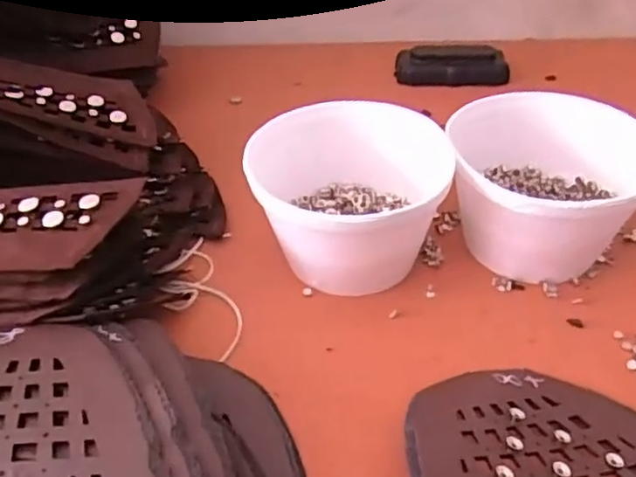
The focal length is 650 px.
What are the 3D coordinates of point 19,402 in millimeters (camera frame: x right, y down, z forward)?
(-140, 77, 303)

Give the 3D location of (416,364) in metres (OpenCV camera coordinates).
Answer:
(0.056, 0.072, 0.370)

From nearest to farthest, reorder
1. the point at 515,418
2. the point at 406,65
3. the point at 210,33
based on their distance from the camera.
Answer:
1. the point at 515,418
2. the point at 406,65
3. the point at 210,33

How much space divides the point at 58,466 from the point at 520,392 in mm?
225

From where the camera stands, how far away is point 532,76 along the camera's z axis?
63.6 centimetres

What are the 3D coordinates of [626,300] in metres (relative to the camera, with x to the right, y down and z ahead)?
(0.192, 0.038, 0.402)

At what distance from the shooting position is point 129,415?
0.292 metres

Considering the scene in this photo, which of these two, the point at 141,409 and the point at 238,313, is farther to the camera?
the point at 238,313

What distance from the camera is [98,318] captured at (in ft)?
1.162

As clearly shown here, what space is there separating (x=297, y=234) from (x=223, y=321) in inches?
2.79

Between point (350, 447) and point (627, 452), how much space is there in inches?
5.29

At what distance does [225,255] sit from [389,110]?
15.0cm

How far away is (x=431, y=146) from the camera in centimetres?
44.2

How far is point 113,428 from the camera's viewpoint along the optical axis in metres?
0.288

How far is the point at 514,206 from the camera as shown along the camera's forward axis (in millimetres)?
374

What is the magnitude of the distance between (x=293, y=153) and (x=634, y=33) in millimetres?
452

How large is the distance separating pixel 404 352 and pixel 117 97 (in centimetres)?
28.5

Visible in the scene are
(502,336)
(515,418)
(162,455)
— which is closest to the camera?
(162,455)

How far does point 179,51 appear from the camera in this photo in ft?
2.158

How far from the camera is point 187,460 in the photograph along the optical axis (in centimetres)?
27.7

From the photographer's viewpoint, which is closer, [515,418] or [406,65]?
[515,418]

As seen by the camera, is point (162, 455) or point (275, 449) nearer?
point (162, 455)

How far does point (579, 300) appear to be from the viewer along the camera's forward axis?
1.329ft
